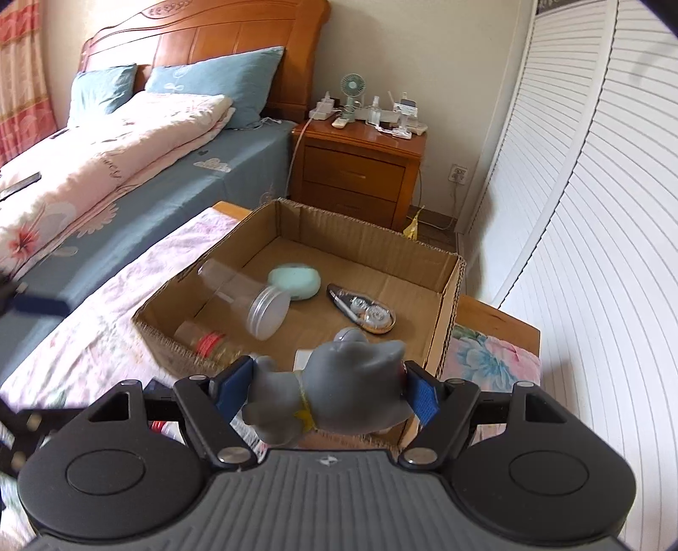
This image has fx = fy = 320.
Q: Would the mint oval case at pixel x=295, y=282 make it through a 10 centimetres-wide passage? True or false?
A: True
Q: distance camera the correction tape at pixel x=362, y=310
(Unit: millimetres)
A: 338 millimetres
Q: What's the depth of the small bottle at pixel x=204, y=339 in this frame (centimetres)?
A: 25.4 centimetres
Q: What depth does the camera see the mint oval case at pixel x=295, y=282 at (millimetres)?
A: 344 millimetres
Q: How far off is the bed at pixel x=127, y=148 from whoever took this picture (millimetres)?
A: 674 millimetres
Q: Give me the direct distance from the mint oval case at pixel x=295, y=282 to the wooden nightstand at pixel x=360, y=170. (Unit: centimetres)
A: 85.8 centimetres
